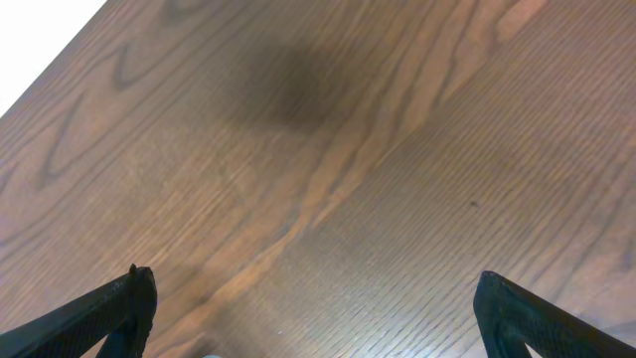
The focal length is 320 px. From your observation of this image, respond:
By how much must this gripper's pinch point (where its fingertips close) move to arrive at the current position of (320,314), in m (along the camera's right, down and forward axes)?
(0.005, 0.081, 0.178)

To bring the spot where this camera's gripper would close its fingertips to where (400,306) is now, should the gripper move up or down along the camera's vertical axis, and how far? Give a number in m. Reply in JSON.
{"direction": "down", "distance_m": 0.069}

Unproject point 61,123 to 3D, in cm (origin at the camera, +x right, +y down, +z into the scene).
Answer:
(-28.2, -6.0, 35.4)

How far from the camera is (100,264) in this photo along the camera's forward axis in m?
0.323

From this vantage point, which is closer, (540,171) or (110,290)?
(110,290)

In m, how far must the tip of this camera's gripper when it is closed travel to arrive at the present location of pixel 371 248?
0.183

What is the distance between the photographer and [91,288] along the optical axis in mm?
322

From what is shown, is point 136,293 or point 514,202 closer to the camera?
point 136,293

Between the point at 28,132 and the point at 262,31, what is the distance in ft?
0.961

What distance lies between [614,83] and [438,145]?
0.450 feet

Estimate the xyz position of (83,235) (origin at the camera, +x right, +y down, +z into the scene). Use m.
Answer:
(-0.240, 0.060, 0.331)

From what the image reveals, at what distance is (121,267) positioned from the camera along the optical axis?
1.042 feet

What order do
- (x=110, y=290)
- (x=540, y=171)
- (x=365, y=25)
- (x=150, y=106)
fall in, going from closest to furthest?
(x=110, y=290)
(x=540, y=171)
(x=365, y=25)
(x=150, y=106)

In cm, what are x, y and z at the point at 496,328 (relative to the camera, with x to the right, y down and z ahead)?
(4.8, 4.0, 8.5)

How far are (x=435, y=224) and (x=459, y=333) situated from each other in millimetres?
85

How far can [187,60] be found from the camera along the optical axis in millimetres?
329

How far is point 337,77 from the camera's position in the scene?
29.3 centimetres

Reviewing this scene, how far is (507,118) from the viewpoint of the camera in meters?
0.259

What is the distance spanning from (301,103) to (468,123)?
145 millimetres

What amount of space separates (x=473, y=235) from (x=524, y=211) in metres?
0.042

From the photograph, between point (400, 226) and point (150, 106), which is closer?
point (400, 226)

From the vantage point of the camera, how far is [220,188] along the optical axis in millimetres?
305

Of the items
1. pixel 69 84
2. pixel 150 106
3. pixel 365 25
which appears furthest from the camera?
pixel 69 84

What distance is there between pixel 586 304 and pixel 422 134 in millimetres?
172

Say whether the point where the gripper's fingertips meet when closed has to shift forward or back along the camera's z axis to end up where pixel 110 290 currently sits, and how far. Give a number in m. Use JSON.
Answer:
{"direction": "back", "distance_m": 0.019}

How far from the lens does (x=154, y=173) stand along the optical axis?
32.2 centimetres

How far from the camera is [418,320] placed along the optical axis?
0.256 m
